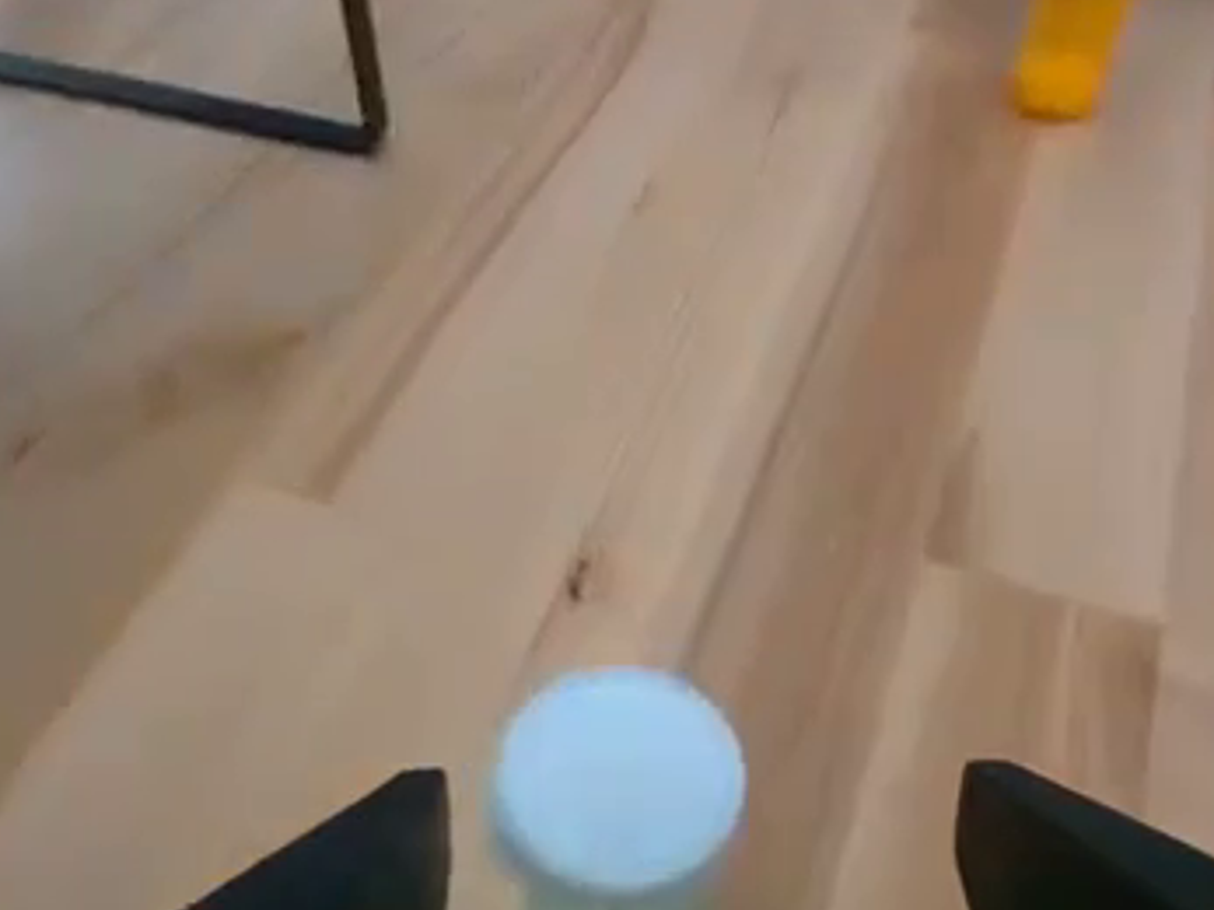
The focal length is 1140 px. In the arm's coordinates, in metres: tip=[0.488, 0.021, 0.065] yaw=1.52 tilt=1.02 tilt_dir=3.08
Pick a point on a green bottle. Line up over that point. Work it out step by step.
Green bottle: pixel (620, 859)
Where the gripper would land: (697, 848)
Error right in the picture ≈ -0.008 m
Error up in the picture ≈ -0.001 m
Picture right, in the arm's axes = (cos(yaw), sin(yaw)) = (cos(1.52), sin(1.52)) = (0.051, 0.999)
Picture up, in the arm's axes = (-sin(yaw), cos(yaw)) = (-0.999, 0.051)
Move = error right × picture right + error up × picture up = -0.008 × (0.051, 0.999) + (-0.001) × (-0.999, 0.051) = (0.001, -0.008) m
Target = tip + move = (0.488, 0.021) + (0.001, -0.008) = (0.489, 0.013) m
Distance to move = √(0.001² + (-0.008)²) = 0.008 m
Already lined up (within 0.02 m)? 0.008 < 0.02, so yes
